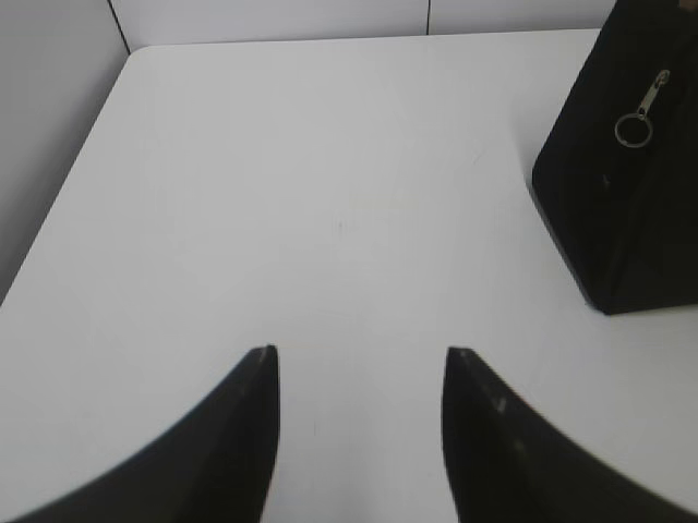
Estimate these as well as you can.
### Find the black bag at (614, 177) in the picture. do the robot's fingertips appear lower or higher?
In the picture, the robot's fingertips appear lower than the black bag at (614, 177).

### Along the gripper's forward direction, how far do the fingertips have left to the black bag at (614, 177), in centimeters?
24.7cm forward.

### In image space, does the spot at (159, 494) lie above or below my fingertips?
In the picture, the spot at (159, 494) is below the fingertips.

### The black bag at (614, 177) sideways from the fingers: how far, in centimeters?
Approximately 17.0cm to the right.

